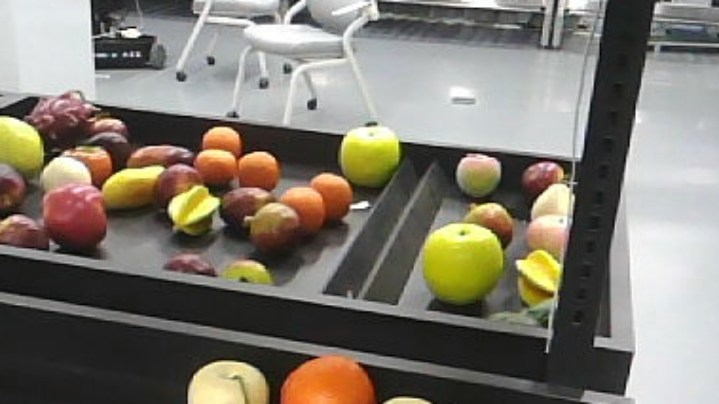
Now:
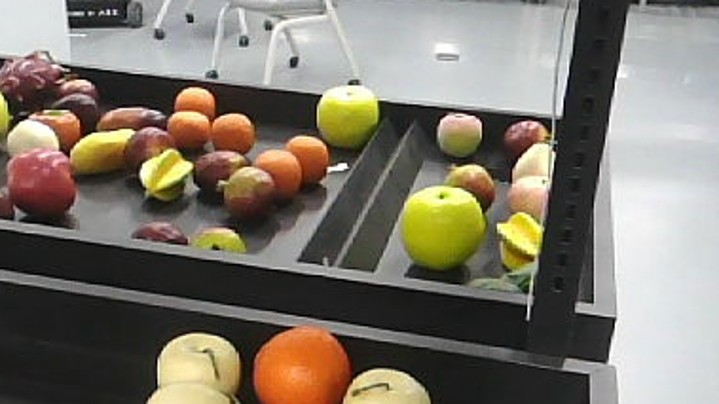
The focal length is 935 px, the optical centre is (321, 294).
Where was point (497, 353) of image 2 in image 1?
[518, 384]
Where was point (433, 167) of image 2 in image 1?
[453, 206]
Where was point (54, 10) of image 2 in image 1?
[82, 52]
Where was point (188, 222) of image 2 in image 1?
[216, 255]
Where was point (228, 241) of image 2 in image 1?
[256, 274]
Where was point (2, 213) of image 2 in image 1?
[38, 244]
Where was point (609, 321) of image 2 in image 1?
[627, 355]
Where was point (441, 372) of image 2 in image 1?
[463, 402]
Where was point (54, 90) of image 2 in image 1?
[86, 128]
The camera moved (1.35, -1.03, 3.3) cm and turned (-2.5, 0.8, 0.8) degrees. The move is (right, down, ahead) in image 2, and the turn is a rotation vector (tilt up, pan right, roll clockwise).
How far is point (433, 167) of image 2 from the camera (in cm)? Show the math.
Same point in image 1: (453, 206)
Lens distortion: small
Without the rotation = (453, 206) rotated by (2.5, -0.8, -0.8) degrees = (439, 163)
Parallax in x = 439 - 433 = 6 px, too small to triangulate
Estimated depth: about 156.2 cm
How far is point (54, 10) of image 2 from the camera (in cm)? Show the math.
Same point in image 1: (82, 52)
Lens distortion: small
Without the rotation = (82, 52) rotated by (2.5, -0.8, -0.8) degrees = (61, 10)
Parallax in x = 61 - 54 = 7 px, too small to triangulate
Estimated depth: about 345.5 cm
